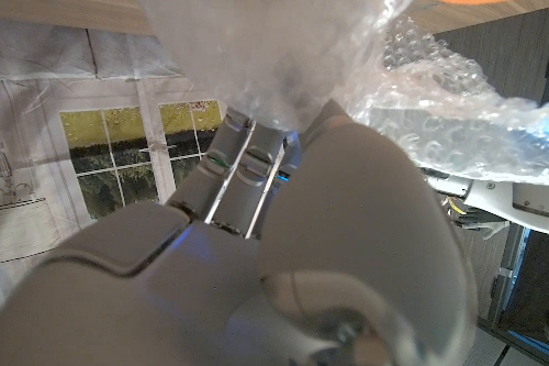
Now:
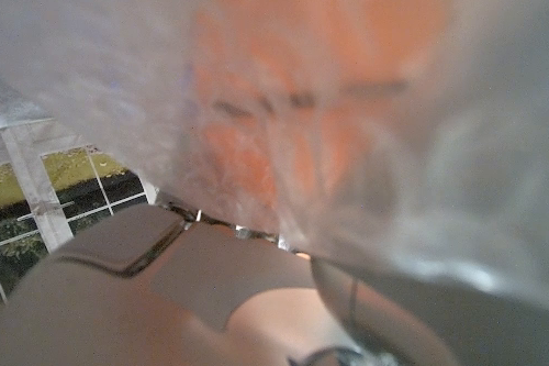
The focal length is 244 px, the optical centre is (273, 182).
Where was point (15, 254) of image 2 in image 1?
[134, 176]
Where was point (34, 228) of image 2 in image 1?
[148, 160]
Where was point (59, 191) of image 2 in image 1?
[167, 135]
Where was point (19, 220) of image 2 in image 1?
[140, 151]
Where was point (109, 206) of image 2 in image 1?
[200, 154]
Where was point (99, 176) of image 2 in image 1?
[196, 129]
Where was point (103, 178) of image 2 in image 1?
[198, 131]
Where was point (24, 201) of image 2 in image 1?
[145, 138]
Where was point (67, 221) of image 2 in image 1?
[170, 160]
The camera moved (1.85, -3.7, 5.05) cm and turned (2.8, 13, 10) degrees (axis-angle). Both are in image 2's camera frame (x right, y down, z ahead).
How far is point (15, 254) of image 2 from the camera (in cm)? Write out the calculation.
In image 1: (134, 176)
Lens distortion: small
With the camera's turn undone = (134, 176) rotated by (-2.8, -13, -10) degrees = (50, 222)
Parallax in x = 50 - 15 = 35 px
Pixels from centre = 50 - 273 = -223 px
Depth = (focal length · move right - pixels from centre · move ahead) / parallax = (244 · 1.85 - (-223) · 5.05) / 35 = (451.4 - (-1126.15)) / 35 = 1577.55 / 35 = 45.1 cm
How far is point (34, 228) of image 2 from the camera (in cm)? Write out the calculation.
In image 1: (148, 160)
Lens distortion: small
With the camera's turn undone = (148, 160) rotated by (-2.8, -13, -10) degrees = (67, 200)
Parallax in x = 67 - 34 = 33 px
Pixels from centre = 67 - 273 = -206 px
Depth = (focal length · move right - pixels from centre · move ahead) / parallax = (244 · 1.85 - (-206) · 5.05) / 33 = (451.4 - (-1040.3)) / 33 = 1491.7 / 33 = 45.2 cm
